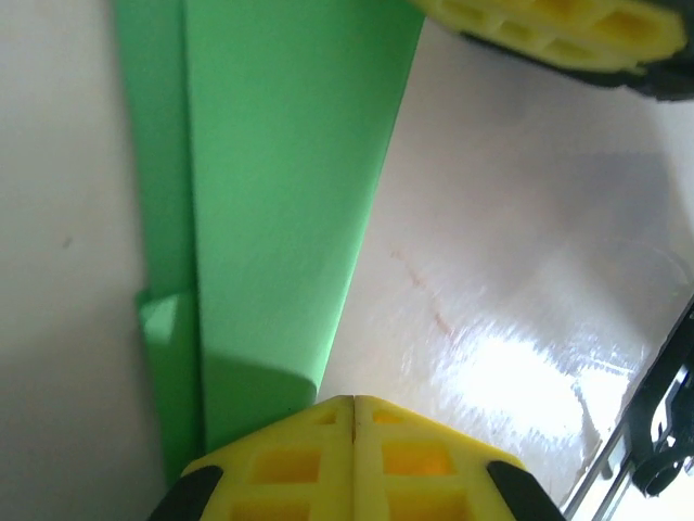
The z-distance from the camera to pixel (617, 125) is 16 cm.
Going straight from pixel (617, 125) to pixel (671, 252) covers 10 cm.
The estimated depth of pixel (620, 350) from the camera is 19 cm.
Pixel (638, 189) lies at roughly 18 cm from the camera.
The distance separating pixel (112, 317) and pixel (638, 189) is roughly 20 cm.
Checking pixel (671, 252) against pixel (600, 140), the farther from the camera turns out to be pixel (671, 252).
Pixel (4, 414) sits 6 cm from the camera.
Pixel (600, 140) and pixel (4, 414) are 18 cm apart.
